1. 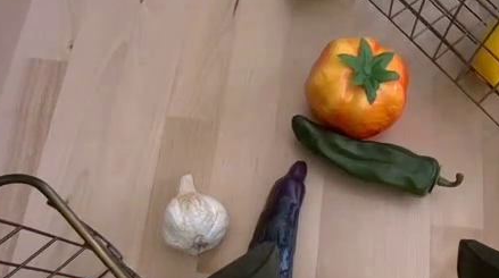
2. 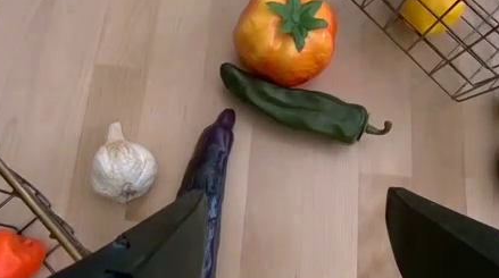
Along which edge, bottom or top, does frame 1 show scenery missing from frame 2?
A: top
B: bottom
A

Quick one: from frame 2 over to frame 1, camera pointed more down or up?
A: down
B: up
B

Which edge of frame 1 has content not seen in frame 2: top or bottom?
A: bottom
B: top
B

